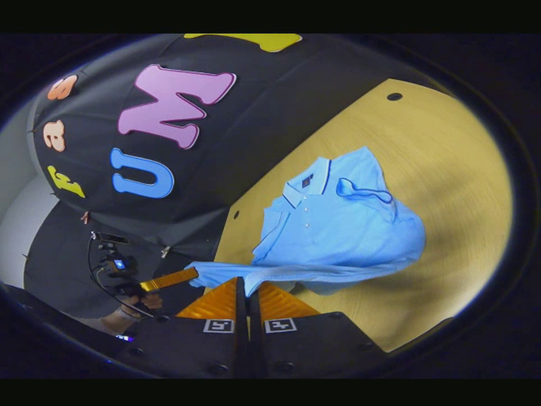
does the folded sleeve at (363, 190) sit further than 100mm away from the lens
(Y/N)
Y
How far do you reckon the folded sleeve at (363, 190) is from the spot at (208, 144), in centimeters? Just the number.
50
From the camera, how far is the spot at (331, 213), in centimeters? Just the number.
35
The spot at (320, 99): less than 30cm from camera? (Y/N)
N
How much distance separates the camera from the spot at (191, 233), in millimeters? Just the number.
900
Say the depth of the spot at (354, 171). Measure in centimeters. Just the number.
35
